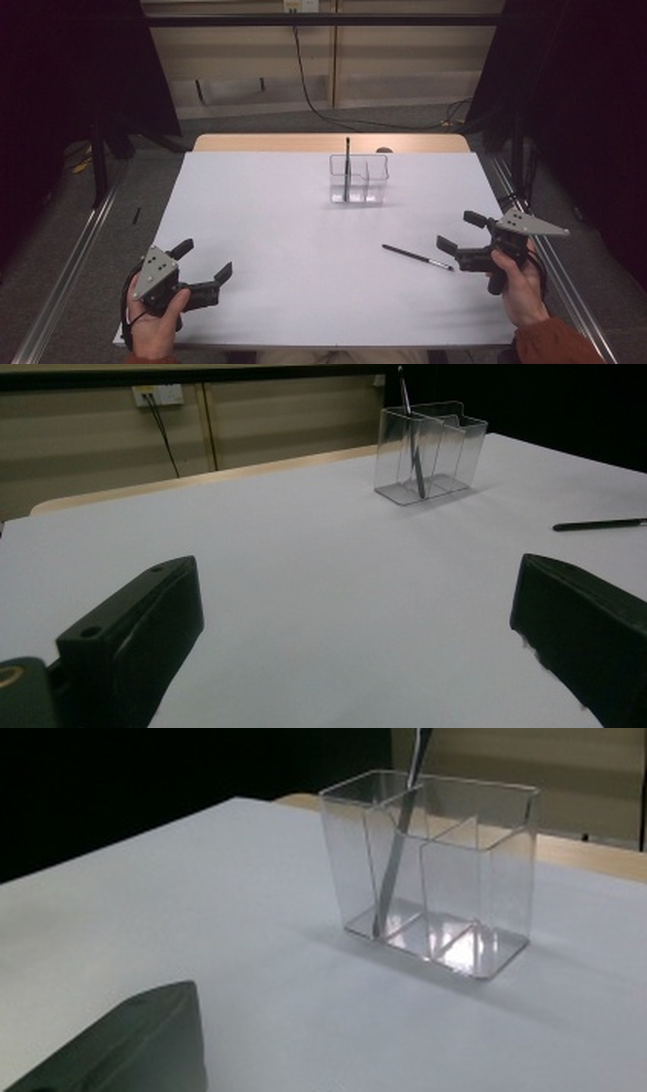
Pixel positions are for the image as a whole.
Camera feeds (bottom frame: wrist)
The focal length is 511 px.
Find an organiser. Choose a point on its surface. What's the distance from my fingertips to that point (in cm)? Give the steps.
Where the fingertips would meet: at (433, 996), depth ≈ 11.2 cm
Organiser: at (439, 874), depth ≈ 28.6 cm
Ahead = object depth − fingertip depth = 28.6 − 11.2 = 17.4 cm
Right of the fingertips ≈ 1.7 cm
Down from the fingertips ≈ -5.8 cm
Distance = √(ahead² + right² + down²) = √(17.4² + 1.7² + (-5.8)²) = 18.4 cm
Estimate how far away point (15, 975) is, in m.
0.375
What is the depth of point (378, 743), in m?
1.366
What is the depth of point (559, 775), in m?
1.469
